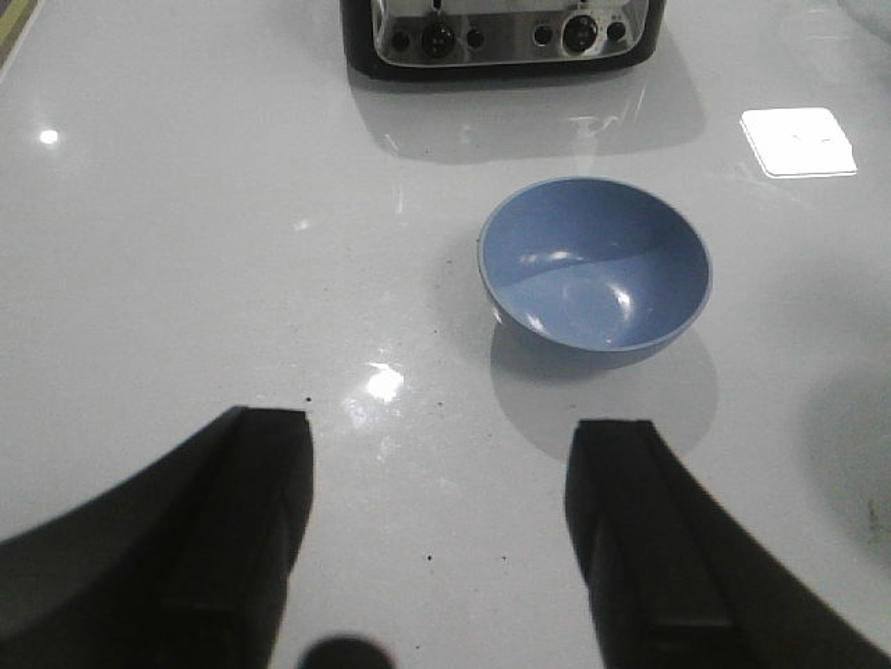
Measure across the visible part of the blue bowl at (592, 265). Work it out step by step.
True span ≈ 13.3 cm
Opposite edges: (483, 227), (702, 306)
Span in pixels = √((702 - 483)² + (306 - 227)²) = 233 px
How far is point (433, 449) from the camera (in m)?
0.383
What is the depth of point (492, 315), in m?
0.441
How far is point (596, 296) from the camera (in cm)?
44.6
